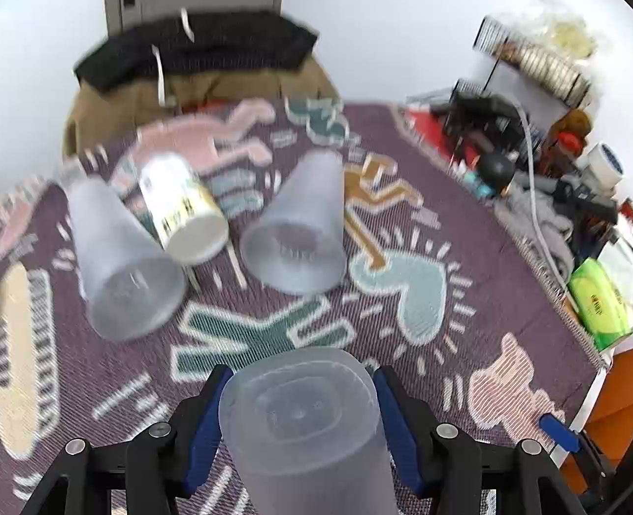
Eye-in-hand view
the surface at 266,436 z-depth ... 0.084 m.
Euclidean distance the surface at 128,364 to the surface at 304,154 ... 0.334 m.
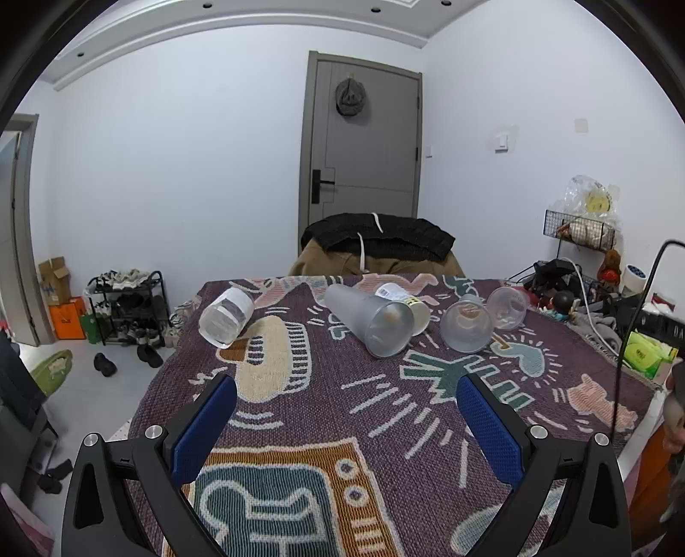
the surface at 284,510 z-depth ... 0.153 m.
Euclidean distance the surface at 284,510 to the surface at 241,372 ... 0.199 m.
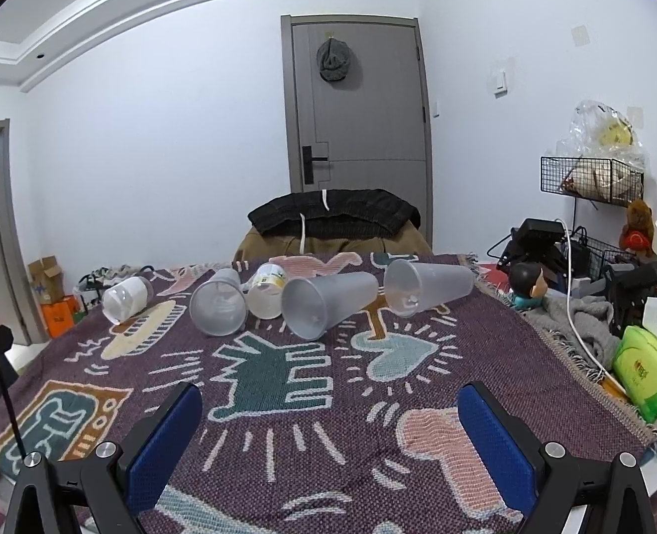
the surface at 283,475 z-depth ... 0.199 m.
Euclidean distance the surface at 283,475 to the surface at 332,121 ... 1.823 m.
